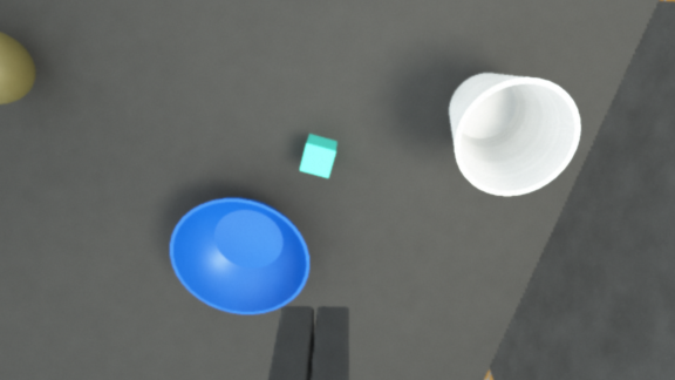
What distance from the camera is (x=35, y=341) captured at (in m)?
0.509

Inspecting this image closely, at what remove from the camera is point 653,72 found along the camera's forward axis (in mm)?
683

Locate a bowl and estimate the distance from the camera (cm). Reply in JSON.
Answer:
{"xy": [239, 256], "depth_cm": 44.0}

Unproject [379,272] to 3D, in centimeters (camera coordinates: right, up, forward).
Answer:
(4.4, -8.7, 44.8)

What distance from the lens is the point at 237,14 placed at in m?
0.344

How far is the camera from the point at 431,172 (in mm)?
396

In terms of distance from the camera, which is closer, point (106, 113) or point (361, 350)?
point (106, 113)

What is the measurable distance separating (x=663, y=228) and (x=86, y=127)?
2.442ft

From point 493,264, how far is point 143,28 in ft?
1.283

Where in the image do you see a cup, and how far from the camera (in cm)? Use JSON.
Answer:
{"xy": [512, 131], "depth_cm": 35.9}

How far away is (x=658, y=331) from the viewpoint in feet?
1.924

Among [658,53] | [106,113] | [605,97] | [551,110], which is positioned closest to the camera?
[551,110]

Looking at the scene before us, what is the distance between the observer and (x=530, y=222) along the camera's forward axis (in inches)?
16.31

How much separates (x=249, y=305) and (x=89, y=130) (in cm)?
22.0

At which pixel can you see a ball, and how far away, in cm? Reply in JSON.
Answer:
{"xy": [1, 68], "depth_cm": 32.5}

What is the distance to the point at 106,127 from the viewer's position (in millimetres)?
390

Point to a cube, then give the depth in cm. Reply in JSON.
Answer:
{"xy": [319, 155], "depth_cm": 36.5}

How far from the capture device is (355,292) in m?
0.460

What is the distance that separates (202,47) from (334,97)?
11.6 cm

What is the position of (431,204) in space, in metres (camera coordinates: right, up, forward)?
(0.092, -0.014, 0.410)
